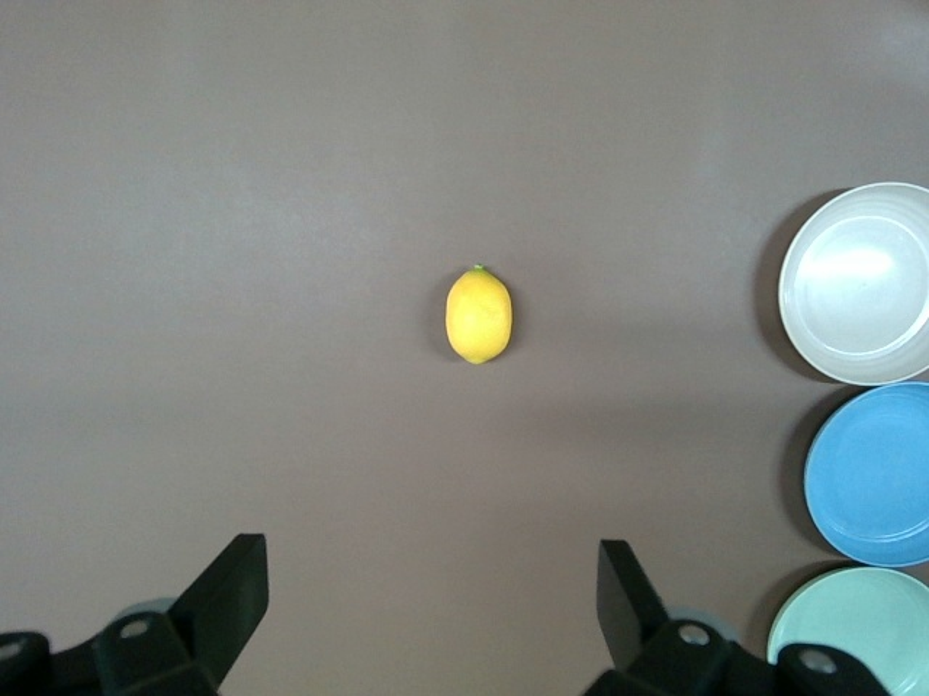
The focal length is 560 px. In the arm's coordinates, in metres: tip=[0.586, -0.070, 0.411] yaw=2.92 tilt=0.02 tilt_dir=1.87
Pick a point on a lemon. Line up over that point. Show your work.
Lemon: at (479, 308)
Where the gripper would land: (456, 374)
Offset right in the picture ≈ 0.024 m
Offset up in the picture ≈ 0.068 m
Picture right, in the arm's axes = (cos(yaw), sin(yaw)) = (cos(2.92), sin(2.92)) = (-0.976, 0.220)
Picture up, in the arm's axes = (-sin(yaw), cos(yaw)) = (-0.220, -0.976)
Move = offset right × picture right + offset up × picture up = 0.024 × (-0.976, 0.220) + 0.068 × (-0.220, -0.976) = (-0.038, -0.061) m
Target = tip + move = (0.586, -0.070) + (-0.038, -0.061) = (0.548, -0.131) m
Length of the move = √((-0.038)² + (-0.061)²) = 0.072 m
Already lined up (within 0.02 m)? 0.072 ≥ 0.02, so no
